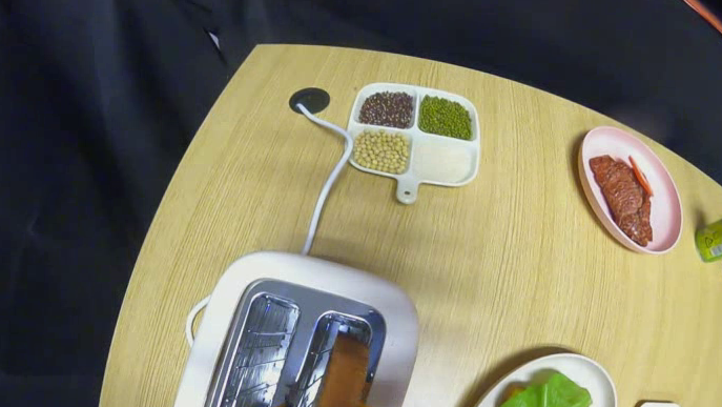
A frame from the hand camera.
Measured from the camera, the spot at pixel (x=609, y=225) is 14 inches away.
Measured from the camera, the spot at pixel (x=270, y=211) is 15 inches away.
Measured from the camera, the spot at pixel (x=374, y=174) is 15 inches away.
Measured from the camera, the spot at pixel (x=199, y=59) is 28 inches away.
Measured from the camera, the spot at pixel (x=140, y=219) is 31 inches away.
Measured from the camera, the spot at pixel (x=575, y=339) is 12 inches away.
